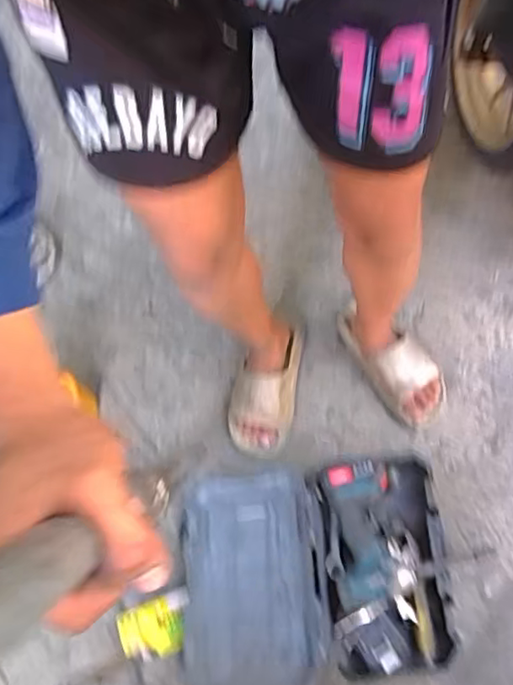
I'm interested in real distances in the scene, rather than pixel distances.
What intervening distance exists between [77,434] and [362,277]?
0.646 meters

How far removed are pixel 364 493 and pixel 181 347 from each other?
0.532 metres

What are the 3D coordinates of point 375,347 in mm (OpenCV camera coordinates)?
(235, 12, 1099)

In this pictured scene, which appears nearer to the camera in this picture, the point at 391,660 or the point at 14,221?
the point at 14,221

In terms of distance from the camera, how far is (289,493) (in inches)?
42.55

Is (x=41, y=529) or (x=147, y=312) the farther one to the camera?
(x=147, y=312)

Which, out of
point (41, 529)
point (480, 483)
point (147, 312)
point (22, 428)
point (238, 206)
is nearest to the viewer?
point (41, 529)

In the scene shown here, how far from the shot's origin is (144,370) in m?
1.306

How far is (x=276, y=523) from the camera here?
1067 millimetres

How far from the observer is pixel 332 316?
1.276 metres

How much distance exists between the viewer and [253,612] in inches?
39.82

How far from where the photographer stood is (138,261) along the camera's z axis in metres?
1.413

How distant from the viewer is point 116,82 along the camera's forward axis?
1.876 feet

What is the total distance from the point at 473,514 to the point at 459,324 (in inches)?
15.75

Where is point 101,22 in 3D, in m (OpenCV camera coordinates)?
(-0.119, -0.262, 0.543)

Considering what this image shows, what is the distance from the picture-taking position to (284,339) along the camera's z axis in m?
1.197

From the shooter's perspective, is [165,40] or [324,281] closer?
[165,40]

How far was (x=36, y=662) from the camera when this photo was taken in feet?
3.618

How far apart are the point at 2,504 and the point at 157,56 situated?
0.422 metres

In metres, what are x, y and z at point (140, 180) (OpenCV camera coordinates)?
(-0.104, -0.155, 0.620)

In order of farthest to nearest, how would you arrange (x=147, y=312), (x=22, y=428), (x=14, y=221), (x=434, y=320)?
(x=147, y=312)
(x=434, y=320)
(x=14, y=221)
(x=22, y=428)

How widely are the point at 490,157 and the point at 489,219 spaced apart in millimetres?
133

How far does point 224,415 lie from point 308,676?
507 millimetres
